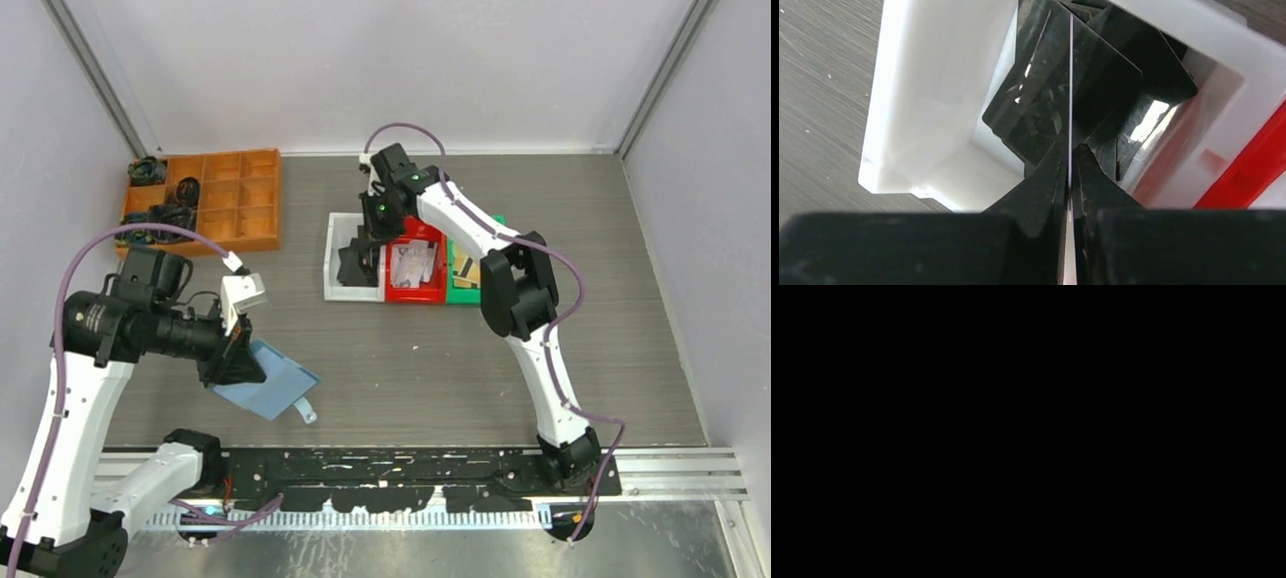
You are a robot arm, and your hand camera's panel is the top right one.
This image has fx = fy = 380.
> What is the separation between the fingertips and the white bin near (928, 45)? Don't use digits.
Sixty-eight millimetres.
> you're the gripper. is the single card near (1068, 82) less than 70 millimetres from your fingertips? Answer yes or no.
Yes.
